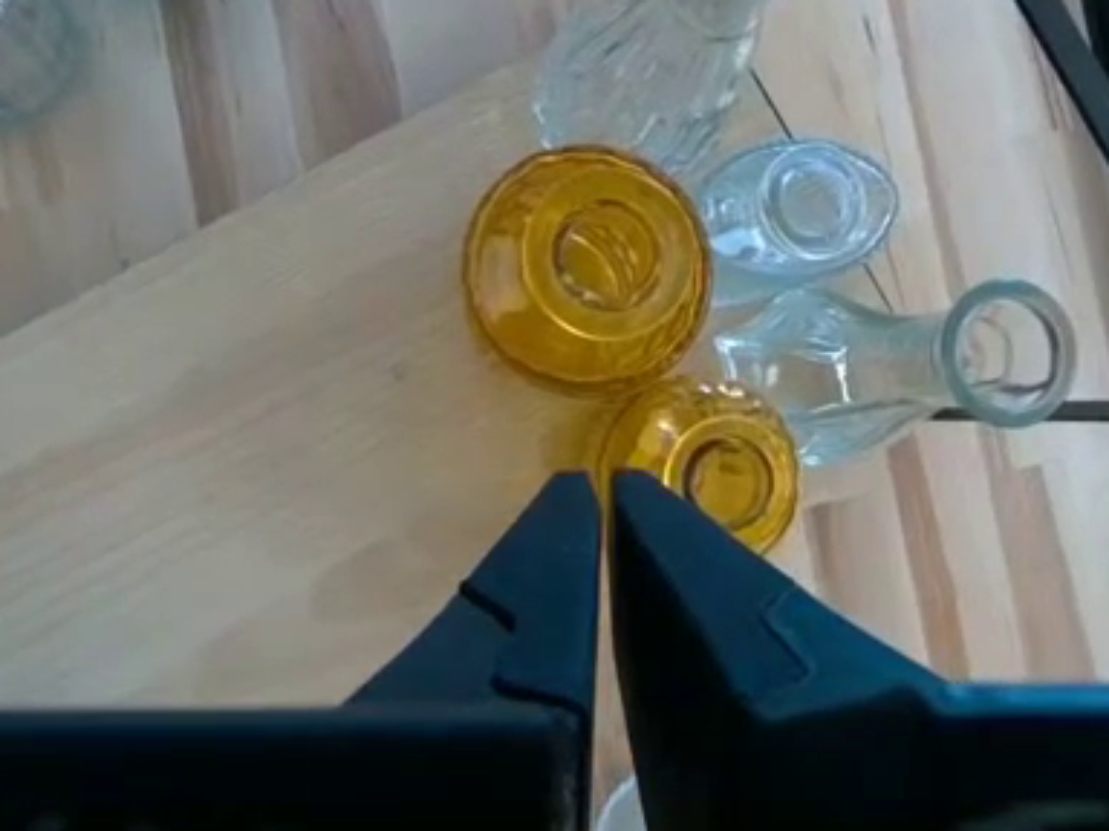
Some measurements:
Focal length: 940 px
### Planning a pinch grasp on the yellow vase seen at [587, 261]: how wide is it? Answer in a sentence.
From the image, the width of the yellow vase seen at [587, 261] is estimated at 69 millimetres.

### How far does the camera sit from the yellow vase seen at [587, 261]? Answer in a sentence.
The distance between the camera and the yellow vase seen at [587, 261] comes out to 251 millimetres.

